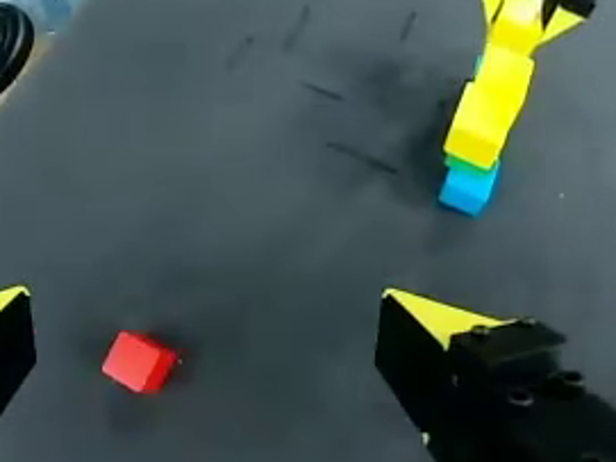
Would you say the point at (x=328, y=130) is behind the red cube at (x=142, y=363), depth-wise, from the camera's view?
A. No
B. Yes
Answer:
B. Yes
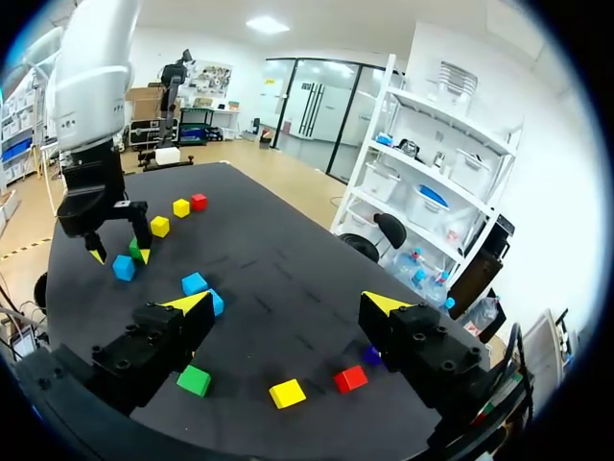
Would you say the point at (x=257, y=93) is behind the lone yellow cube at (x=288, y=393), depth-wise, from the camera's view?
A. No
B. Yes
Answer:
B. Yes
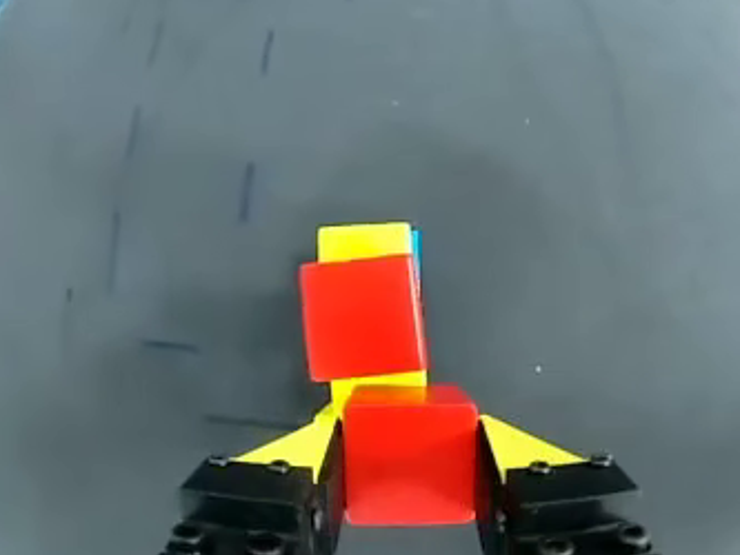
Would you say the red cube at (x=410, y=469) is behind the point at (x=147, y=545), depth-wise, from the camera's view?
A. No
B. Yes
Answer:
A. No
